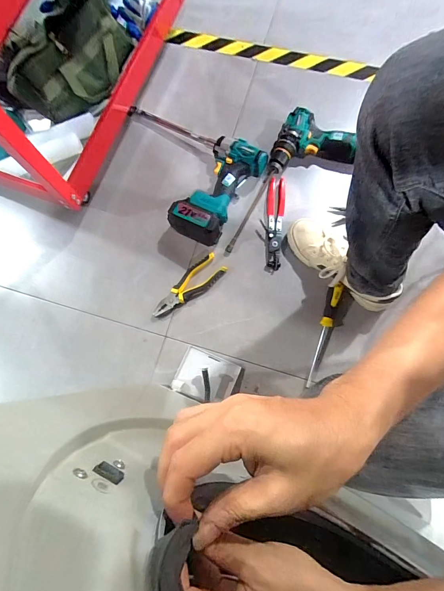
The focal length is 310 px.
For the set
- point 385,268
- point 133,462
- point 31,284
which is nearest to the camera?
point 133,462

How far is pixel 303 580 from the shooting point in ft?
0.585

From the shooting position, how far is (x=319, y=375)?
2.074 ft

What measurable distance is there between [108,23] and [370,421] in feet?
2.509

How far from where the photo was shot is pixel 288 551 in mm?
193

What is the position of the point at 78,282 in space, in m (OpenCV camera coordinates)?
(-0.316, -0.027, 0.686)

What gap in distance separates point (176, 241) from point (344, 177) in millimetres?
408

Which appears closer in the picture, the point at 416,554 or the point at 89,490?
the point at 89,490

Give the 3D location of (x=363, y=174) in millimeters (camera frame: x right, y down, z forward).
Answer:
(164, -140, 366)

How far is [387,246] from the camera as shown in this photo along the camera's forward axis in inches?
17.15

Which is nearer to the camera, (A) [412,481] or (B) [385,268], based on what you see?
(A) [412,481]

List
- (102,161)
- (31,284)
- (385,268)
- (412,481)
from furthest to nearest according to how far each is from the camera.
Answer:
(102,161) → (31,284) → (385,268) → (412,481)

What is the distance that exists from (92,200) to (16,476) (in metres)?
0.685

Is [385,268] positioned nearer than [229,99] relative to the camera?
Yes

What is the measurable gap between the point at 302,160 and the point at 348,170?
0.105 metres

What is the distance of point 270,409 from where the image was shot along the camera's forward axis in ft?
0.617

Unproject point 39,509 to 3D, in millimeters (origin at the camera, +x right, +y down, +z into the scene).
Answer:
(-82, 96, 136)

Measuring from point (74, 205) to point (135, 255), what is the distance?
0.510ft

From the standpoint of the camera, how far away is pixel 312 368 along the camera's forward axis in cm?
63.2

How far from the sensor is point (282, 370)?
64.0cm

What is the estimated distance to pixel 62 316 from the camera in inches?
26.25

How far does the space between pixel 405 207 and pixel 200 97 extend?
60.0 centimetres

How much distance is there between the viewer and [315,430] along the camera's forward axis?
0.180 meters
